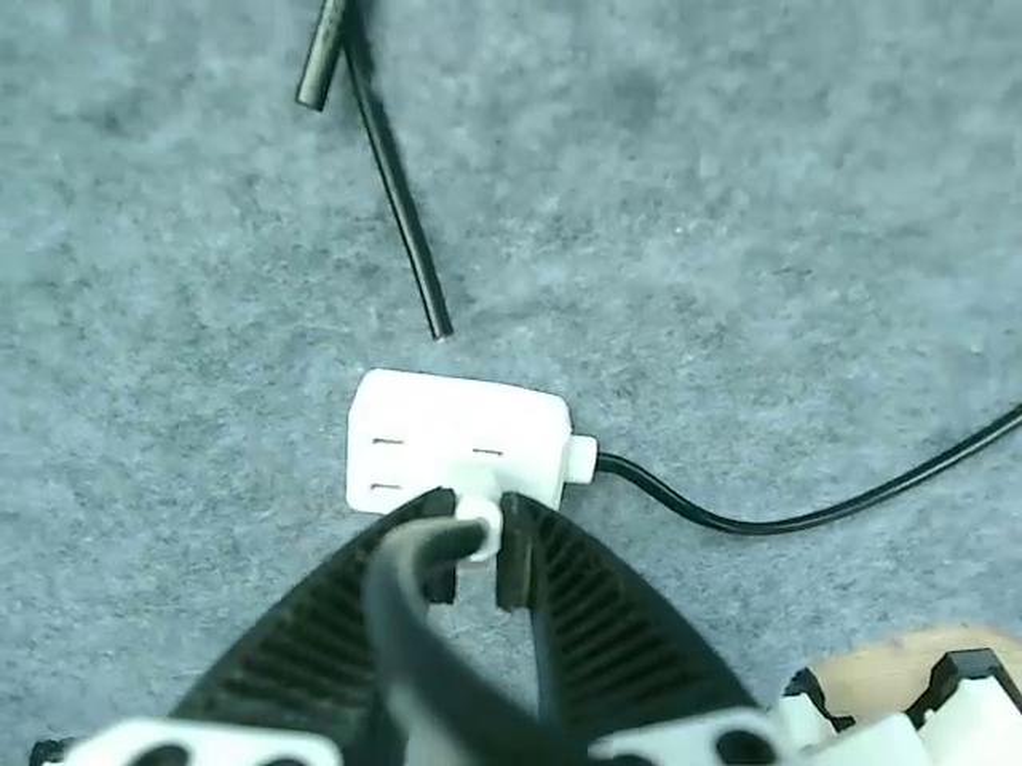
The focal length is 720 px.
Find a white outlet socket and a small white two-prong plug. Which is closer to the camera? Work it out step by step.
White outlet socket: pixel (459, 444), depth: about 15.7 cm
Small white two-prong plug: pixel (476, 513), depth: about 12.7 cm
Depths: 12.7 < 15.7
Closer to the camera: small white two-prong plug
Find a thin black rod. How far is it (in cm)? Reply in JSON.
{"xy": [392, 185], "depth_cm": 14.7}
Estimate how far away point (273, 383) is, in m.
0.17
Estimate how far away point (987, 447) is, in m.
0.18
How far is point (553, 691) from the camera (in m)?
0.09
